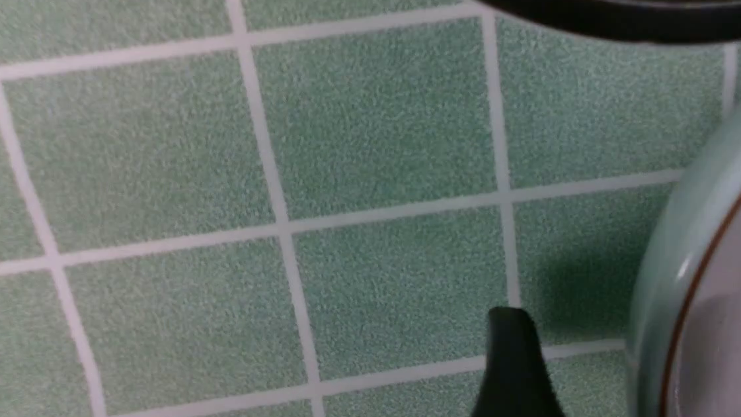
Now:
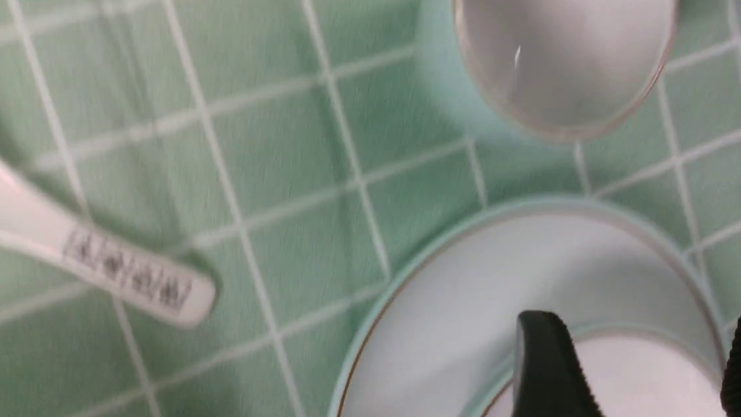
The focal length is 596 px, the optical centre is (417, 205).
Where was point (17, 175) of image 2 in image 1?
out of view
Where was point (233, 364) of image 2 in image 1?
out of view
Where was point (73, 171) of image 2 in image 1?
out of view
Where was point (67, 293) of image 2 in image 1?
out of view
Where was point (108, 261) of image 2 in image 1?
out of view
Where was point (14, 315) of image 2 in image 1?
out of view
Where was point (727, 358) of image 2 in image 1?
on the gripper
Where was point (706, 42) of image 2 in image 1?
out of view
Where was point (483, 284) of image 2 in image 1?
out of view
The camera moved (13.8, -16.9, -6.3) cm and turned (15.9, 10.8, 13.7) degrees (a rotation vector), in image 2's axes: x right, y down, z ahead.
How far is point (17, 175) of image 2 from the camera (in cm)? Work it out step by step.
Match in image 1: out of view, so can't triangulate
Depth ≈ 18.7 cm
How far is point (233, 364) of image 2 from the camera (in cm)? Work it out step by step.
Match in image 1: out of view, so can't triangulate
Depth ≈ 21.1 cm
